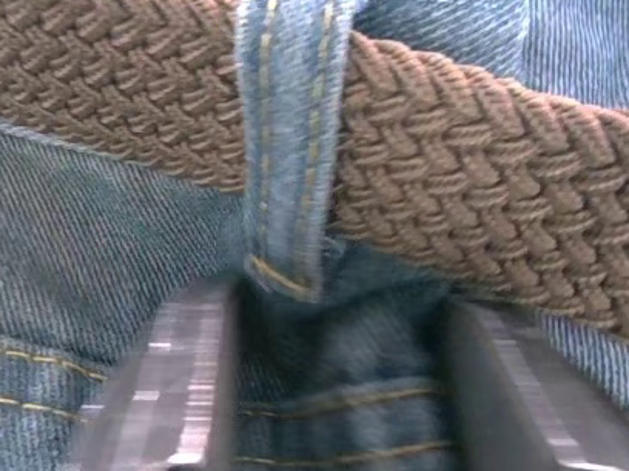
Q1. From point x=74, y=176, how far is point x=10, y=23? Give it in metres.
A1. 0.025 metres

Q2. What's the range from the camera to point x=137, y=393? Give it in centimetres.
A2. 6.4 centimetres

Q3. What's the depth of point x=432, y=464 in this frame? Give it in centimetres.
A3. 8.4 centimetres

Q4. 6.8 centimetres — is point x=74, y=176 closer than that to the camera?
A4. No

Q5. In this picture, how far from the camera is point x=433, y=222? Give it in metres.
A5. 0.079 metres

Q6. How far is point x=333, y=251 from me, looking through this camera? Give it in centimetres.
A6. 8.5 centimetres

